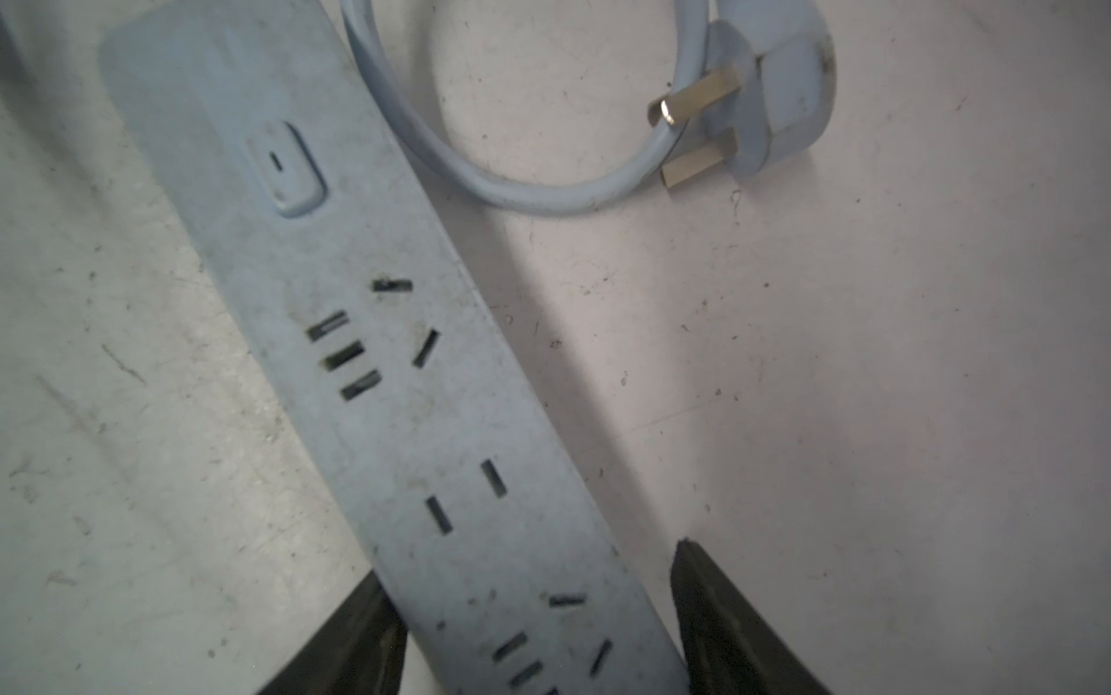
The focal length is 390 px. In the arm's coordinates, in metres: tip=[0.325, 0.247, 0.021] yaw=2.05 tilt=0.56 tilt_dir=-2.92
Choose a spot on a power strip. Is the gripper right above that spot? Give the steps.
Power strip: at (275, 157)
Where the gripper would land: (542, 568)
Gap right in the picture ≈ -0.054 m
Gap up in the picture ≈ 0.082 m
Picture right, in the arm's axes = (cos(yaw), sin(yaw)) = (cos(2.05), sin(2.05)) = (-0.461, 0.887)
Picture up, in the arm's axes = (-sin(yaw), cos(yaw)) = (-0.887, -0.461)
Move = gap right × picture right + gap up × picture up = -0.054 × (-0.461, 0.887) + 0.082 × (-0.887, -0.461) = (-0.048, -0.086) m
Target = tip + move = (0.325, 0.247) + (-0.048, -0.086) = (0.277, 0.161) m
Distance to move = √((-0.048)² + (-0.086)²) = 0.098 m
Lined up (within 0.02 m)? 0.098 ≥ 0.02, so no
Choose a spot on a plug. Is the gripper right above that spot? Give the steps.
Plug: at (761, 99)
Where the gripper would land: (542, 568)
Gap right in the picture ≈ 0.050 m
Gap up in the picture ≈ 0.105 m
Picture right, in the arm's axes = (cos(yaw), sin(yaw)) = (cos(2.05), sin(2.05)) = (-0.461, 0.887)
Picture up, in the arm's axes = (-sin(yaw), cos(yaw)) = (-0.887, -0.461)
Move = gap right × picture right + gap up × picture up = 0.050 × (-0.461, 0.887) + 0.105 × (-0.887, -0.461) = (-0.116, -0.004) m
Target = tip + move = (0.325, 0.247) + (-0.116, -0.004) = (0.209, 0.243) m
Distance to move = √((-0.116)² + (-0.004)²) = 0.116 m
Lined up (within 0.02 m)? 0.116 ≥ 0.02, so no
